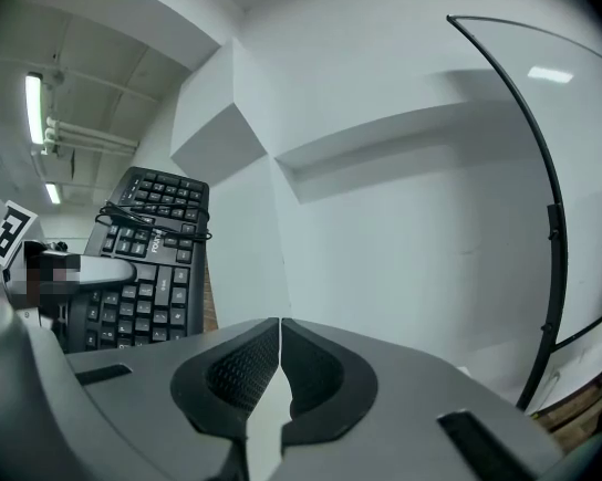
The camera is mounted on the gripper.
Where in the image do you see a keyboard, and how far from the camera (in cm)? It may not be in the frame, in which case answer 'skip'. (145, 262), 15.9 cm
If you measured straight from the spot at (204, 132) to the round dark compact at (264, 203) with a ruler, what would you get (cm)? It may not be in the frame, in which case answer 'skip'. skip
